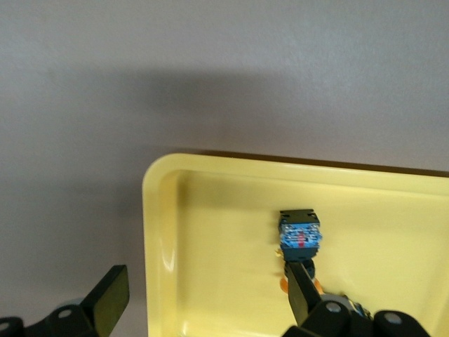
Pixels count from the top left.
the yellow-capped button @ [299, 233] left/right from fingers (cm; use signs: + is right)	+7.8
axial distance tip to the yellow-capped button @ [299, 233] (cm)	7.9
